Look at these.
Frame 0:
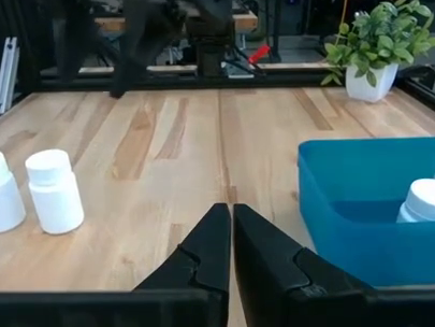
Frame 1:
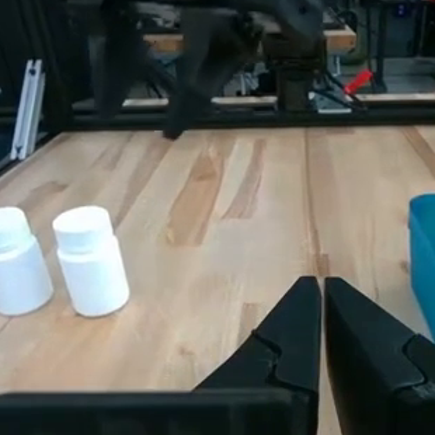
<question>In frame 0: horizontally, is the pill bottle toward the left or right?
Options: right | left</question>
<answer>left</answer>
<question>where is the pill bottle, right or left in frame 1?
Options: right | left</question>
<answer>left</answer>
